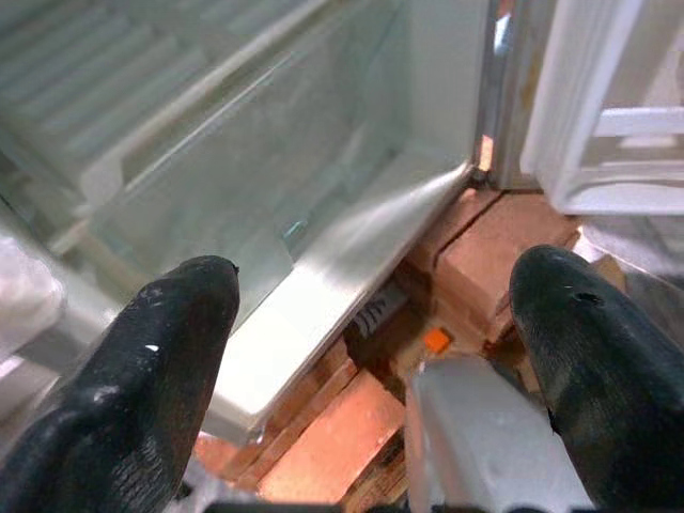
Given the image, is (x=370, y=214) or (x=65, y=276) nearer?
(x=65, y=276)

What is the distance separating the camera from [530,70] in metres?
0.39

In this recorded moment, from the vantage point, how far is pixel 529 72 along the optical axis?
395 millimetres

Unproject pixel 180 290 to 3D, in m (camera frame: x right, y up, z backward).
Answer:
(-0.029, -0.006, -0.076)

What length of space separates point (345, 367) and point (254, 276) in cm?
19.0

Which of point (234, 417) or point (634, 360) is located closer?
point (634, 360)

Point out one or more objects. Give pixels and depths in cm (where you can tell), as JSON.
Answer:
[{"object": "glass drawer", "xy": [268, 204]}, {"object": "bricks", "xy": [481, 258], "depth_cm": 52.8}]

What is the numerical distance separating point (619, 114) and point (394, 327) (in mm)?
439

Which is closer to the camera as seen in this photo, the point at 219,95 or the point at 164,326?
the point at 164,326

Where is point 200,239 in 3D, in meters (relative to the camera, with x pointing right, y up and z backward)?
(-0.126, 0.015, -0.375)

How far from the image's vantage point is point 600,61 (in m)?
0.30

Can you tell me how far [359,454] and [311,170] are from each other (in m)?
0.36

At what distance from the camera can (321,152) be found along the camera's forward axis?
44.8 cm

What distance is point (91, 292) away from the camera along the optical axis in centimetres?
29.6

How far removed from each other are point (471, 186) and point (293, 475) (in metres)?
0.44

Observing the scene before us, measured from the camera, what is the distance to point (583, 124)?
34.8cm

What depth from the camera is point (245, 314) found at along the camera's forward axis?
18.12 inches

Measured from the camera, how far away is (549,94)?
0.39m
